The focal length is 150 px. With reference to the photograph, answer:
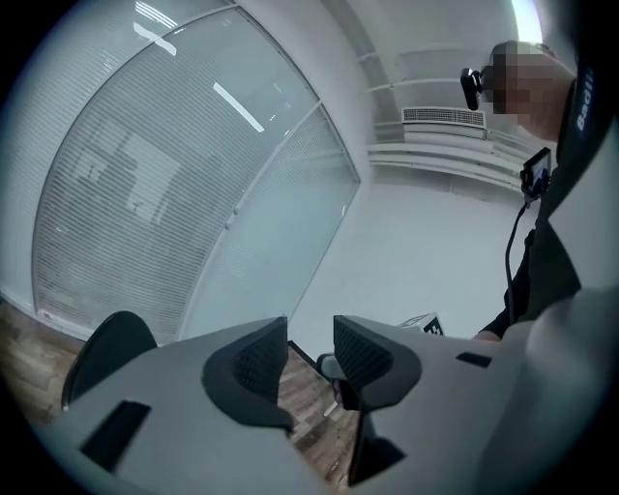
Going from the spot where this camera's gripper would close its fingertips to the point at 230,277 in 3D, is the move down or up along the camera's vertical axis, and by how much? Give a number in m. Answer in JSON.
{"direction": "down", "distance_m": 0.190}

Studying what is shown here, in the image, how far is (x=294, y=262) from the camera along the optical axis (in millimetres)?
1522

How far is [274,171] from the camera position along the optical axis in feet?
3.41

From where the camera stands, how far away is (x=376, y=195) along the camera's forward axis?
1.91 meters

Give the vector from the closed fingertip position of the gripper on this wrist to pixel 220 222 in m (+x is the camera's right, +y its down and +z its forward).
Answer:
(-0.612, -0.214, 0.772)

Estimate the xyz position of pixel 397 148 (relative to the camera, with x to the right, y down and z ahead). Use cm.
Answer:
(109.2, -124.2, 147.4)

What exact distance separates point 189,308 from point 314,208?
142.3 cm

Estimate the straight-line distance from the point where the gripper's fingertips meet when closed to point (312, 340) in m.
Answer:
1.93

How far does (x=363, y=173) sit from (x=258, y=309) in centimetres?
212.7

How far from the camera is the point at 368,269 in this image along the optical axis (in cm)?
165.8

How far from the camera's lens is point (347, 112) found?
127.7 cm

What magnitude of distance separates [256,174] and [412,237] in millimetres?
1754

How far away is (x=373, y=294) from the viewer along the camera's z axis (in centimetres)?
154.0

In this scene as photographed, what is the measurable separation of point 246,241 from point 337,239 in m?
1.22

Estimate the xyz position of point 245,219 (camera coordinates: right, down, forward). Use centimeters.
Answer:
(-47.7, -19.7, 100.9)

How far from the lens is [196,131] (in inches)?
22.53

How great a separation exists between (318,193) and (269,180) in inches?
23.02

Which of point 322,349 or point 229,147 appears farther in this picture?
point 322,349

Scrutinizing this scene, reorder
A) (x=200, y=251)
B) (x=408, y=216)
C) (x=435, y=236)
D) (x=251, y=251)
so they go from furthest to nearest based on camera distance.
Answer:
(x=408, y=216) → (x=435, y=236) → (x=251, y=251) → (x=200, y=251)

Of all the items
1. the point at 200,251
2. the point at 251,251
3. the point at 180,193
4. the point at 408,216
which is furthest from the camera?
the point at 408,216

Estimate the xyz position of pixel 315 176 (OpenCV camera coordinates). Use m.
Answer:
(0.054, -0.692, 1.349)

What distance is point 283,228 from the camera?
1287 millimetres

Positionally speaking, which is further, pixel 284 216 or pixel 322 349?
pixel 322 349

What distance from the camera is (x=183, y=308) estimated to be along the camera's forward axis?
2.677 feet

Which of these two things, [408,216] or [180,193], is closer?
[180,193]

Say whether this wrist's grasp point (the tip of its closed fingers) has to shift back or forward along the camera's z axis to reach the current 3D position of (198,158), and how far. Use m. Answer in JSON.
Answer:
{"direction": "forward", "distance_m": 0.540}

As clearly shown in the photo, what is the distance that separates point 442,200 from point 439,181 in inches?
12.56
